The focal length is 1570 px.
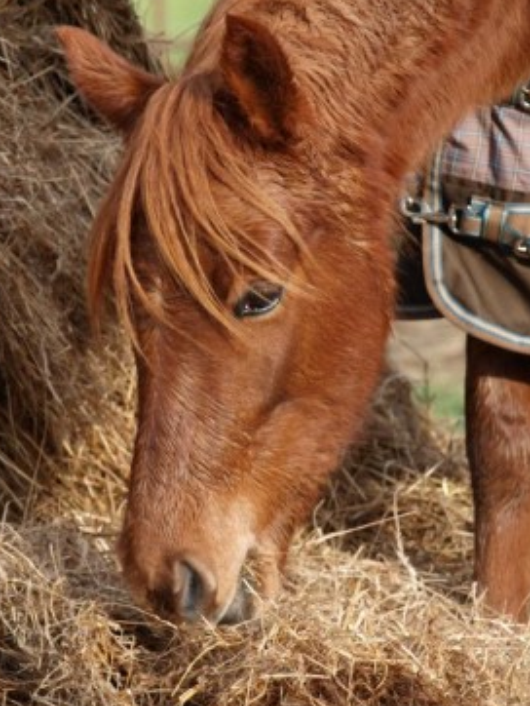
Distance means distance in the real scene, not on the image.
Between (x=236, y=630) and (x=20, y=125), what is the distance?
1697 millimetres

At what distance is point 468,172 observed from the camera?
3411 millimetres

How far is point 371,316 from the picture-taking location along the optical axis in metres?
3.18

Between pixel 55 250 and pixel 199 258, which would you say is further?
pixel 55 250

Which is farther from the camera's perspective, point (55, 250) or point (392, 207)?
point (55, 250)

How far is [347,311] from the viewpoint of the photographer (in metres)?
3.12

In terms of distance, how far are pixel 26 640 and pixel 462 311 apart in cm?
118

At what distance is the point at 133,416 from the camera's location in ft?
14.4

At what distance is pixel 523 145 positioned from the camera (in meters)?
3.36

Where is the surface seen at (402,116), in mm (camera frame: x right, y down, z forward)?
(274, -472, 3132)

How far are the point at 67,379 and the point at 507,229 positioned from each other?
1.31m

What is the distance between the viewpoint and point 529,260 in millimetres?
3414

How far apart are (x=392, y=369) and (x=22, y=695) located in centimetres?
211

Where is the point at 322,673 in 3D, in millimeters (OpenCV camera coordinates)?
(108, 604, 2966)

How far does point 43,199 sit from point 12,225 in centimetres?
18

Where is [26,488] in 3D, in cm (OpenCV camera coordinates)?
(-63, 36, 412)

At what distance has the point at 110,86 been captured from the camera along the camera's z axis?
10.4ft

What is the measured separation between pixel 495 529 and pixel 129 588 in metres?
1.17

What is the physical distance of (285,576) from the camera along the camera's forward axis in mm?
3391

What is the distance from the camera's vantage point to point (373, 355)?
10.6ft

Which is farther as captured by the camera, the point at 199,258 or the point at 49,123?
the point at 49,123
